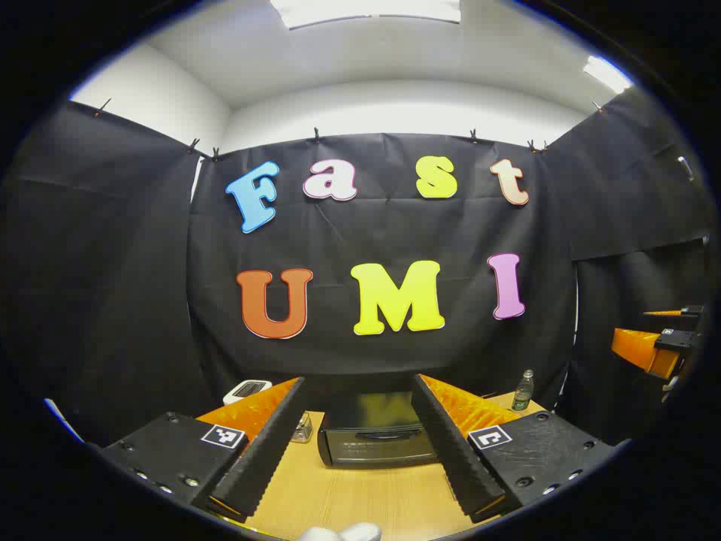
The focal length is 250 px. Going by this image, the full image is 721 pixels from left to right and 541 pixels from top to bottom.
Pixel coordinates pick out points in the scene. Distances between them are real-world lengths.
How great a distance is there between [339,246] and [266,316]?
430 millimetres

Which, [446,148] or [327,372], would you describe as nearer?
[327,372]

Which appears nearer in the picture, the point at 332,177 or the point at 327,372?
the point at 327,372

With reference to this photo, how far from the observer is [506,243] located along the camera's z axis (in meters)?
0.884

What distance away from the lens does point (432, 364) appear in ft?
2.707

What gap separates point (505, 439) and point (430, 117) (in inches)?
56.59

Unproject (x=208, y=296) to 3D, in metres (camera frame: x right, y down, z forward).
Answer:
(-0.644, 0.119, 0.864)

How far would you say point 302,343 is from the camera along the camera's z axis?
2.808 ft

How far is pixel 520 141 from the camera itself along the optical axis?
101.8 cm

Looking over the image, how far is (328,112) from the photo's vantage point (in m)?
1.107

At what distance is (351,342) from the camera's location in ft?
2.812

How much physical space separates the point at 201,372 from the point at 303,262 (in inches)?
28.69

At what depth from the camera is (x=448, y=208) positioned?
0.924 meters

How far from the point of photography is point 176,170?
2.563ft

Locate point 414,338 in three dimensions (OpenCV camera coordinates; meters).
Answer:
(0.204, 0.289, 0.851)

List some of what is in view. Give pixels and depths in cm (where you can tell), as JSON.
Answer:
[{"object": "wooden table", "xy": [352, 496]}, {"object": "black electric oven", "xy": [376, 439], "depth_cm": 39.2}, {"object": "small glass jar", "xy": [302, 428]}]

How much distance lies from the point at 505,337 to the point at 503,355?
0.299 feet
